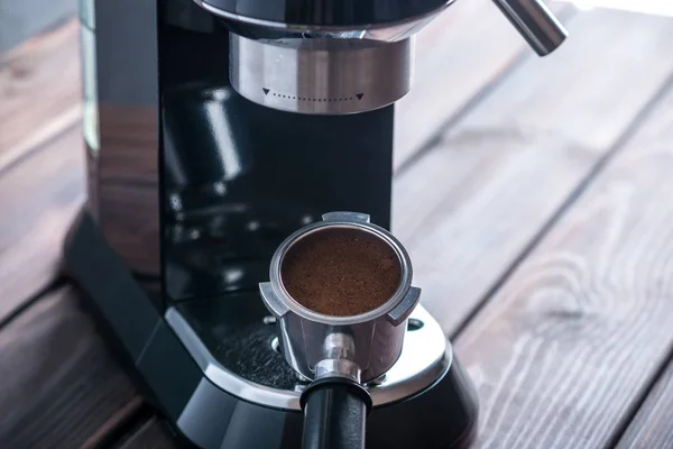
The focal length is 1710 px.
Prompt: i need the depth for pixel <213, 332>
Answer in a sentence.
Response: From the viewpoint of this photo, pixel <213, 332> is 83 centimetres away.

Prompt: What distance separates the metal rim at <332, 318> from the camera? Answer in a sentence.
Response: The depth of the metal rim at <332, 318> is 74 centimetres.

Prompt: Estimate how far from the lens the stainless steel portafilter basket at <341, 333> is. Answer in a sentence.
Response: The stainless steel portafilter basket at <341, 333> lies at roughly 74 centimetres from the camera.

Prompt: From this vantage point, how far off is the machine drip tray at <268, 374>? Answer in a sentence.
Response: The range from the camera to the machine drip tray at <268, 374> is 80 centimetres.

